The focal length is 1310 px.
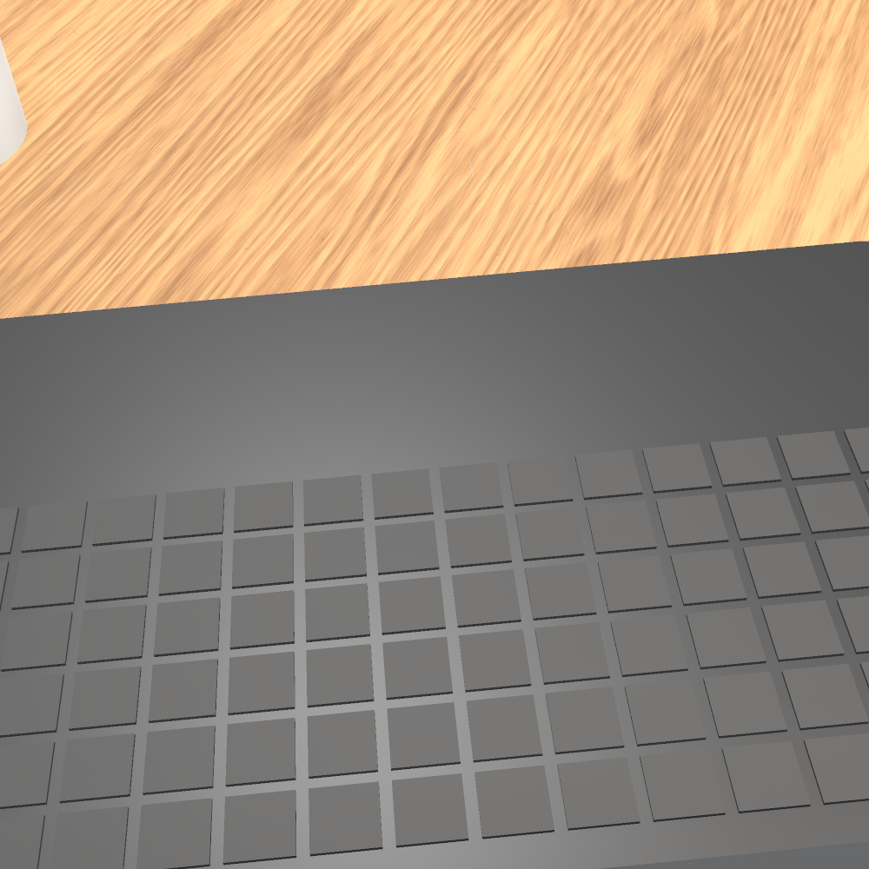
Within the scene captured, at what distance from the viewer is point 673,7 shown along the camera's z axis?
563 millimetres

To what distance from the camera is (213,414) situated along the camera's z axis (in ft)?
1.266

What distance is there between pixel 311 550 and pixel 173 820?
0.081 meters

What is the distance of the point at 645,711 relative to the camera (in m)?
0.309

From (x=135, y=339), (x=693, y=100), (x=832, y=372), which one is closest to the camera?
(x=832, y=372)

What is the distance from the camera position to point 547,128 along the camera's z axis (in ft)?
1.652

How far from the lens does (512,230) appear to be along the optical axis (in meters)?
0.460

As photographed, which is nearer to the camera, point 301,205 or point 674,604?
point 674,604

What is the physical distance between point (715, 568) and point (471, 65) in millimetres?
280

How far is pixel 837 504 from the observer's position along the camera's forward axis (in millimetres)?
350

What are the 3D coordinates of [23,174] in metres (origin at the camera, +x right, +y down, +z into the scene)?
(-0.156, -0.099, 0.499)

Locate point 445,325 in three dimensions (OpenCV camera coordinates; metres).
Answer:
(0.003, -0.034, 0.409)

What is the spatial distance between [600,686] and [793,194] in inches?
8.99

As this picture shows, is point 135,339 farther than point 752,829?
Yes

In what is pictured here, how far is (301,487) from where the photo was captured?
1.195 ft

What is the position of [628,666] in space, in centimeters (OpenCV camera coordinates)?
(4.7, 5.6, 31.7)

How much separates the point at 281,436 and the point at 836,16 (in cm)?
32.6

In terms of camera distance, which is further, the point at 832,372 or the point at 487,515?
the point at 832,372

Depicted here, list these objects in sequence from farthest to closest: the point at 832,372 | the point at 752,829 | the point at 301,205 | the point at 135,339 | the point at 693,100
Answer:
the point at 693,100 > the point at 301,205 > the point at 135,339 > the point at 832,372 > the point at 752,829

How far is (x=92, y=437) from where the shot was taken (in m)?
0.382

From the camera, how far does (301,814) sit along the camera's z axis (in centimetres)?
29.5

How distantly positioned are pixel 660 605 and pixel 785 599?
1.24 inches

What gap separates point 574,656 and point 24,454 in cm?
17.0
